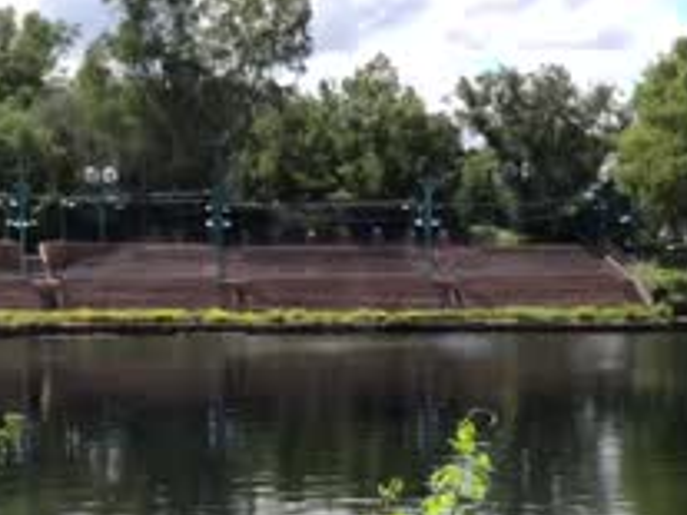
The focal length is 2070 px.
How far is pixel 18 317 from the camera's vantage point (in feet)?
230

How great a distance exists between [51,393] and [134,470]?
14190 mm

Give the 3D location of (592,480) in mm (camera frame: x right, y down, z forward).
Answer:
(3711, 3318, 30858)

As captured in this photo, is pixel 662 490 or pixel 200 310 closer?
pixel 662 490

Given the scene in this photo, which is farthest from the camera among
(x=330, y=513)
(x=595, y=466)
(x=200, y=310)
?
(x=200, y=310)

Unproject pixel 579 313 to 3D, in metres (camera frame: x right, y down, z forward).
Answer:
(8.50, 2.05, 74.97)

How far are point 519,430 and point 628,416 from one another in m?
3.96

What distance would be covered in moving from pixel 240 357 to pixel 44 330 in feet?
38.5

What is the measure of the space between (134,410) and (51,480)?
11.5 m

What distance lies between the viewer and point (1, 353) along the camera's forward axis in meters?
59.4

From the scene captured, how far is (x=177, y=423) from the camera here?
129ft

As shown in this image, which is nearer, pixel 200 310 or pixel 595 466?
pixel 595 466

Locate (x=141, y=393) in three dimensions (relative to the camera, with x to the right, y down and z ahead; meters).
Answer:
(-4.49, 3.01, 45.74)

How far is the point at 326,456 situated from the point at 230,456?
1580mm

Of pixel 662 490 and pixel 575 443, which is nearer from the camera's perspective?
pixel 662 490

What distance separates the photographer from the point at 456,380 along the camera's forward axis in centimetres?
5066

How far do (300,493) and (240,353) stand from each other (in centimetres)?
3081

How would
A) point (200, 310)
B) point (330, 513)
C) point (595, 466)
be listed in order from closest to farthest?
point (330, 513)
point (595, 466)
point (200, 310)

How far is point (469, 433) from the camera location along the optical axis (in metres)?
5.90

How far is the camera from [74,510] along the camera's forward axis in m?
27.3

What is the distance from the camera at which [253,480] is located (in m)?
30.7

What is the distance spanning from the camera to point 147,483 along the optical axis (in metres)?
30.2

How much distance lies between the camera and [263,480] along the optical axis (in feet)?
101
